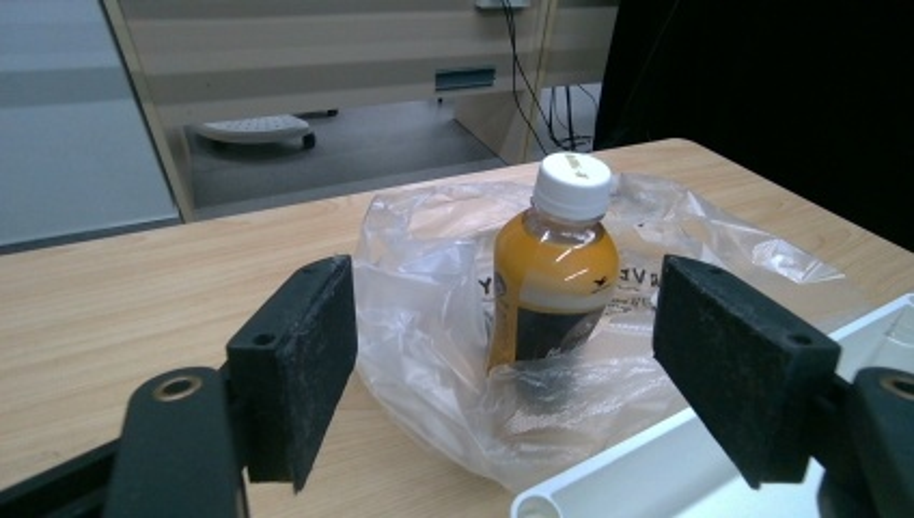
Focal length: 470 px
Operator: Does the bottle measure wider than 3.7 centimetres?
(a) Yes
(b) No
Robot: (a) Yes
Operator: Relative to the bag at (432, 301), how far left/right, up/down and forward/back is the bottle at (555, 283), using the camera's directions?
(a) right by 5.4 centimetres; up by 1.2 centimetres; back by 4.9 centimetres
(b) left by 5.4 centimetres; up by 1.2 centimetres; back by 4.9 centimetres
Robot: (a) right by 5.4 centimetres; up by 1.2 centimetres; back by 4.9 centimetres
